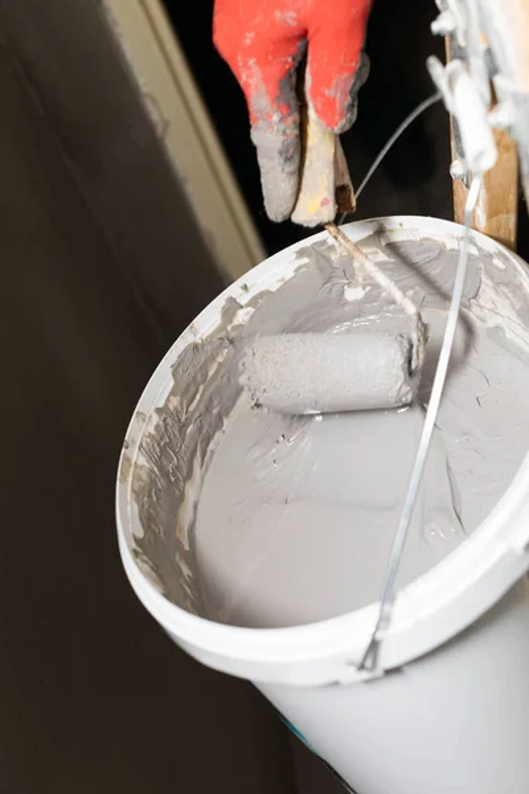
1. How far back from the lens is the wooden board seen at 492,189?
0.601 metres
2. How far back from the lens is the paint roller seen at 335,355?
0.634 metres
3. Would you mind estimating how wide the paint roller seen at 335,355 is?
0.102 metres
